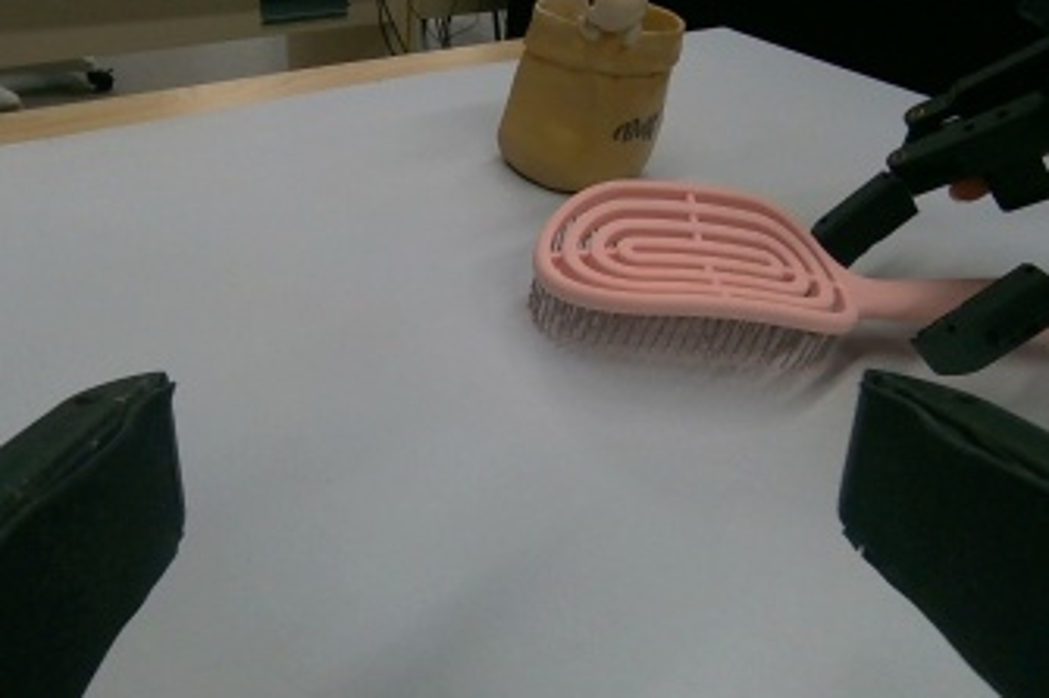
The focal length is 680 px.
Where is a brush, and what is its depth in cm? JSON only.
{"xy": [684, 270], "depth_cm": 23.7}
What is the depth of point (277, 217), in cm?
30.3
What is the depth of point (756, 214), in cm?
26.2
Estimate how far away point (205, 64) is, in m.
2.05
